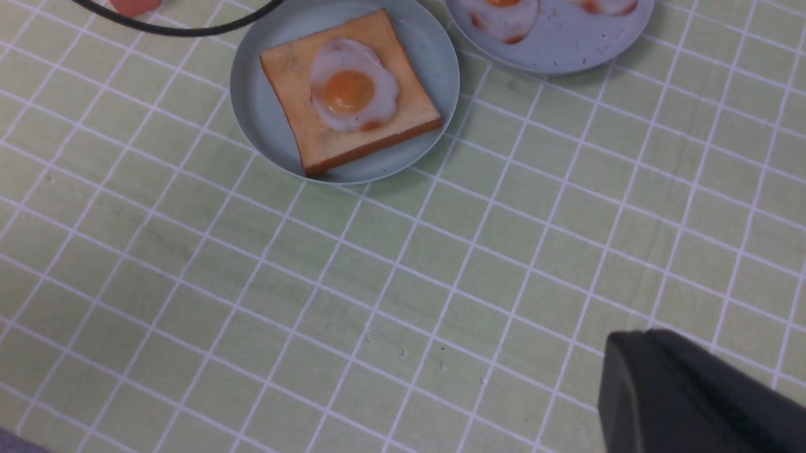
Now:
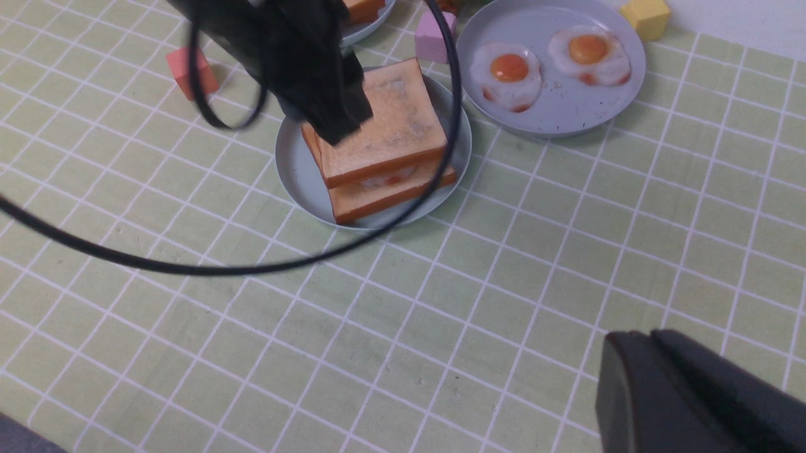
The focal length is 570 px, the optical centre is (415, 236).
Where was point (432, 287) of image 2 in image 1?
[415, 248]
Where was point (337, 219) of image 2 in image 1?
[307, 170]
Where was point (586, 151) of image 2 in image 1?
[586, 92]
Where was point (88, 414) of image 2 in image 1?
[30, 393]
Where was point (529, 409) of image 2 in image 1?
[519, 381]
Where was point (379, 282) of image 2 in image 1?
[355, 242]
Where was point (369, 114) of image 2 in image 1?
moved
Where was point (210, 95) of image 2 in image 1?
[149, 14]
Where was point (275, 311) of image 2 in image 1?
[238, 275]
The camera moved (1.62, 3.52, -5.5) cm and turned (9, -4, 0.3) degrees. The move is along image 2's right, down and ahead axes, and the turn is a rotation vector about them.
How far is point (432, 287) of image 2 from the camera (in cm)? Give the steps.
Same point in image 1: (415, 248)
Lens distortion: small
Corrected for the turn = (415, 248) rotated by (-9, 4, -0.3) degrees = (456, 339)
Disparity in y = 339 − 287 = 52 px
Pixels from centre = 339 − 236 = 103 px
Depth = (focal length × move down − pixels from centre × move ahead) / disparity = (570 × 3.52 − 103 × (-5.5)) / 52 = (2006.4 − (-566.5)) / 52 = 2572.9 / 52 = 49.5 cm
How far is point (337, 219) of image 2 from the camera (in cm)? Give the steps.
Same point in image 1: (307, 170)
Lens distortion: small
Corrected for the turn = (307, 170) rotated by (-9, 4, -0.3) degrees = (348, 261)
Disparity in y = 261 − 219 = 42 px
Pixels from centre = 261 − 236 = 25 px
Depth = (focal length × move down − pixels from centre × move ahead) / disparity = (570 × 3.52 − 25 × (-5.5)) / 42 = (2006.4 − (-137.5)) / 42 = 2143.9 / 42 = 51.0 cm
